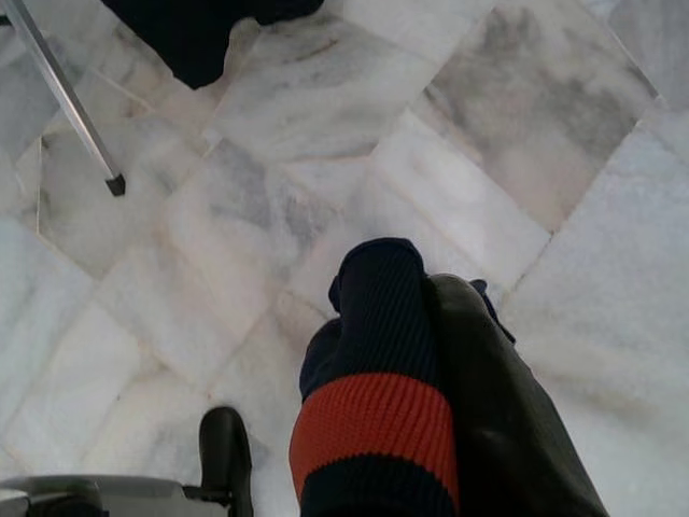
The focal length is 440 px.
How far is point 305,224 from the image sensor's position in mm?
702

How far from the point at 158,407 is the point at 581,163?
753 millimetres

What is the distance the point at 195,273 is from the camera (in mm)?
707

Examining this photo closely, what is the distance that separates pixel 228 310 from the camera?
2.243 ft

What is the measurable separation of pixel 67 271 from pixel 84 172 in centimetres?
18.4

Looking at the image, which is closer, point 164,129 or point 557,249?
point 557,249

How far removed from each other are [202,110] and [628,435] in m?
0.836

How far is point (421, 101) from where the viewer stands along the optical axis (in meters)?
0.733

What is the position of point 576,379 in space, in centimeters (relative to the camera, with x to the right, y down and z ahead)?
(32.0, 17.5, 59.9)

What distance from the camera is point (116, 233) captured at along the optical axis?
29.32 inches

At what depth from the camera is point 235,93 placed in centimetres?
78.8

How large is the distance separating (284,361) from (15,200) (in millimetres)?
591

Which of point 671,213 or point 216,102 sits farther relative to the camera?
point 216,102

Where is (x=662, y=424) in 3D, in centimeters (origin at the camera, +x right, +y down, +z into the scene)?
(41.8, 22.7, 57.2)

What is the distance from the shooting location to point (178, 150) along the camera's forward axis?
771 mm

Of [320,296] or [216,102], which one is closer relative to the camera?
[320,296]

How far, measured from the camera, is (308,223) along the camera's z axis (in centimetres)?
70.1

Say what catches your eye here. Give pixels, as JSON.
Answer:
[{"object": "red band", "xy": [374, 425]}]
